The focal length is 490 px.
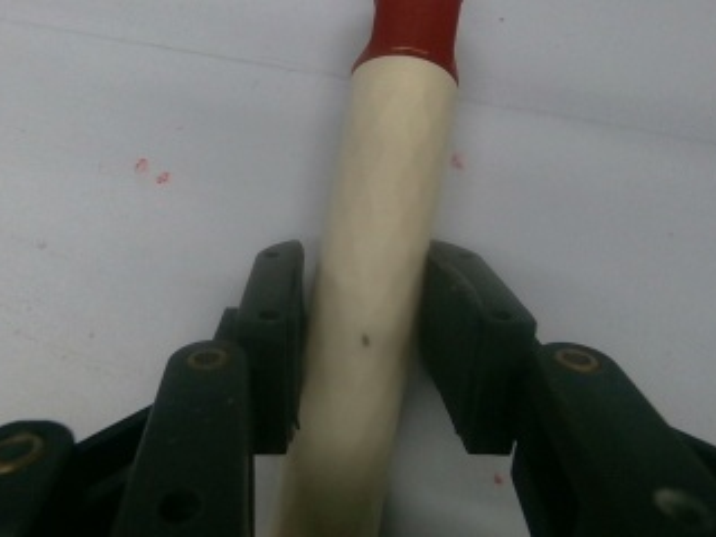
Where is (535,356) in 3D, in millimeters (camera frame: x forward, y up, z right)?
(71, -13, 25)

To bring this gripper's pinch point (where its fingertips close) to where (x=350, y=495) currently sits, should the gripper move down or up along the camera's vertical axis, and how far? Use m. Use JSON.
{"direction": "down", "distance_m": 0.032}

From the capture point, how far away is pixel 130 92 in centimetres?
11.8

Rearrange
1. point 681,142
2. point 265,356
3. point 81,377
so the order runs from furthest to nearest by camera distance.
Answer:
point 681,142 → point 81,377 → point 265,356

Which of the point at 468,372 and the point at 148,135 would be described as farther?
the point at 148,135

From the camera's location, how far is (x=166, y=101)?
0.387 ft

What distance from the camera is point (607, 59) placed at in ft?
0.422

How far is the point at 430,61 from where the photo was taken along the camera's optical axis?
92 mm

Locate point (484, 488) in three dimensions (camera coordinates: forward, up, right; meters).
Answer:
(0.107, -0.048, 0.027)

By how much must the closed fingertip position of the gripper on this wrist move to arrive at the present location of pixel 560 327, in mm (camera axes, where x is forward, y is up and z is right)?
(2, -7, 46)

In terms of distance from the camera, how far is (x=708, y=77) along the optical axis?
13.0 centimetres

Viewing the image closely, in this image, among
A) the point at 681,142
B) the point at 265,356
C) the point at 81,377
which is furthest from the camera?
the point at 681,142

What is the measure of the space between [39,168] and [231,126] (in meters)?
0.048

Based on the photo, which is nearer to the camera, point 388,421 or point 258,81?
point 388,421

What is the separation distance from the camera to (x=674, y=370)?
115mm

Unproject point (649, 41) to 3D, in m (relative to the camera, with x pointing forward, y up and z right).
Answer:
(0.130, 0.059, 0.075)

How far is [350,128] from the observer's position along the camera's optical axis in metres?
0.092

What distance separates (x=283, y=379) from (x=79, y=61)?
4.02 inches

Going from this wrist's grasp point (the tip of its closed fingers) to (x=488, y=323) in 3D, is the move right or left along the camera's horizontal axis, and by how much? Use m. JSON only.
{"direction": "right", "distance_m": 0.018}

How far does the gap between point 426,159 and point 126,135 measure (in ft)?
0.246

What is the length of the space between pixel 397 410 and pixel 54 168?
0.098 metres

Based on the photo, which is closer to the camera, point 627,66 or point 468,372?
point 468,372

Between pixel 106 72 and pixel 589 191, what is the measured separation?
124mm

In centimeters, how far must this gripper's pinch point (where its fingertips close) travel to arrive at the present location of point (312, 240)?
1.8

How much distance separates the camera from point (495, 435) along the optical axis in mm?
77

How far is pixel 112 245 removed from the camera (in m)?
0.111

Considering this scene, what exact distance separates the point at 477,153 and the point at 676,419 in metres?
0.075
